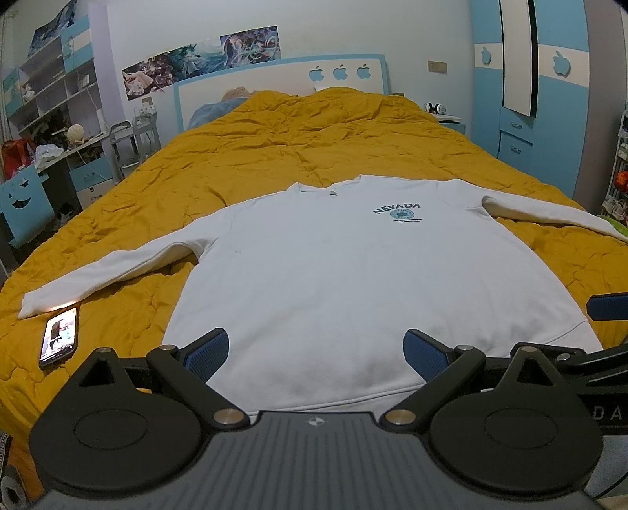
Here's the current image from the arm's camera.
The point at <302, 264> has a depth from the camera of 41.2 cm.
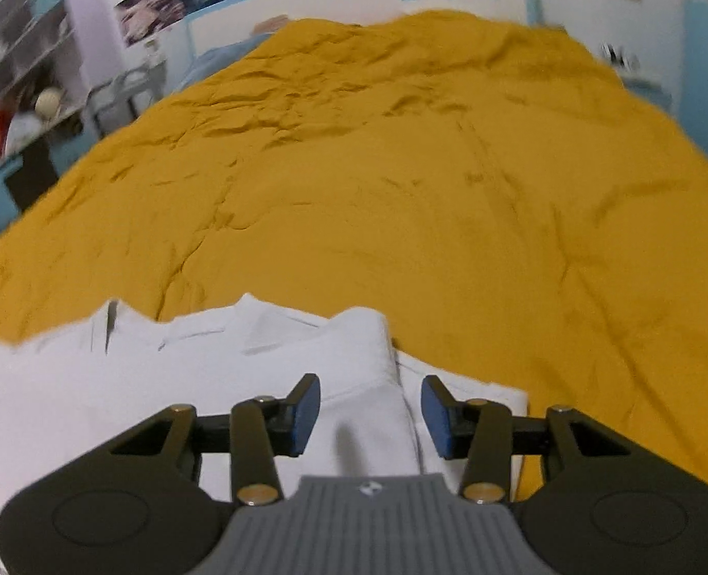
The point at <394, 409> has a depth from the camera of 15.9 cm.
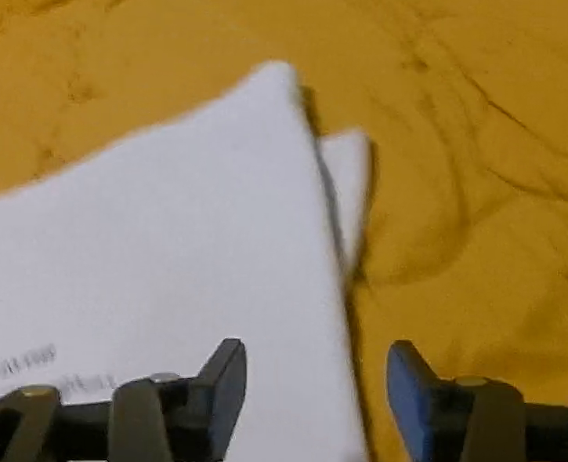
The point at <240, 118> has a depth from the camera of 37.7 cm.
